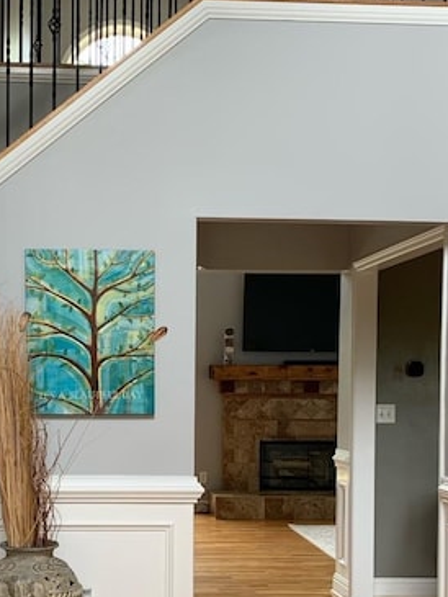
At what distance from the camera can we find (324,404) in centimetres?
1086

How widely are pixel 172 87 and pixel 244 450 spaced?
21.7 feet

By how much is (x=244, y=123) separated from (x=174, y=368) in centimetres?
110

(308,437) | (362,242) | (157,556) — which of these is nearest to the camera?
(157,556)

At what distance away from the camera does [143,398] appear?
450cm

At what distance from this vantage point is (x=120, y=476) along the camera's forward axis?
176 inches

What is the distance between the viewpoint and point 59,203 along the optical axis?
451 cm

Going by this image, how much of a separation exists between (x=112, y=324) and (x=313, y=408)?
6.59 m

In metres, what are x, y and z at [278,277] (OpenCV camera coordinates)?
(0.57, -0.21, 11.14)

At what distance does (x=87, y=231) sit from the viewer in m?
4.52

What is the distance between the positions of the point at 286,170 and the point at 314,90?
36 centimetres

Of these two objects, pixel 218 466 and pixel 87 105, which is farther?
pixel 218 466

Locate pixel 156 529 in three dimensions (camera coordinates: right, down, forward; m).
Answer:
(-0.29, 1.00, 4.45)

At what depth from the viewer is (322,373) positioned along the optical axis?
10887 mm

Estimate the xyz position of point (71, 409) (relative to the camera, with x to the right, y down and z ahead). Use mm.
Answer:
(-664, 482, 4459)

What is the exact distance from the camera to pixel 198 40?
15.2ft

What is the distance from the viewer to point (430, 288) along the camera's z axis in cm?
665

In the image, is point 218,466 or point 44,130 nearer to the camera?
point 44,130

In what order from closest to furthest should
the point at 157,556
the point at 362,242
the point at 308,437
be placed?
1. the point at 157,556
2. the point at 362,242
3. the point at 308,437

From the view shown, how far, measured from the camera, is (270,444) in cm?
1075

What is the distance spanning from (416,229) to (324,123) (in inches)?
30.5

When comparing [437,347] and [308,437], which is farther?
[308,437]

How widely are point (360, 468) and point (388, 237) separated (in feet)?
4.75
